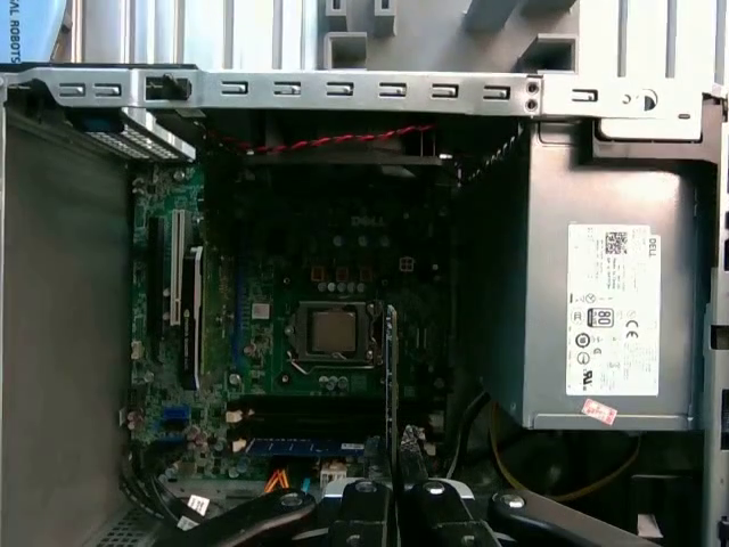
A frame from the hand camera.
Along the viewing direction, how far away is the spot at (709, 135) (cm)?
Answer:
19.2 centimetres
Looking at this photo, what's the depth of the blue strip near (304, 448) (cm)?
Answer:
32.8 centimetres
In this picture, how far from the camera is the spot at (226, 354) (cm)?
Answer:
31.7 centimetres
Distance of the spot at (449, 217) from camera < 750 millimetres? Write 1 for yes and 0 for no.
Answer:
1
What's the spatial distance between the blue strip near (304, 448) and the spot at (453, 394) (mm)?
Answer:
122 millimetres
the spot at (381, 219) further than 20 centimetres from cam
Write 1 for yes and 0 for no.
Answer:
1
